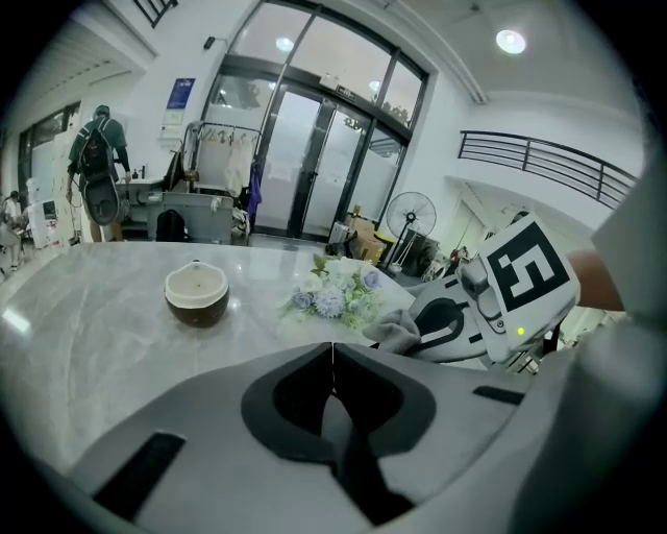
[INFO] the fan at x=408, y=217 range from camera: 2.36 m
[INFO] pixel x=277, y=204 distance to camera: 2.42 m
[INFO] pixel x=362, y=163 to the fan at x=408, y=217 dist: 1.25 m
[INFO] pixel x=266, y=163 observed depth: 2.02 m
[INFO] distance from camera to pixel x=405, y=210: 2.44 m
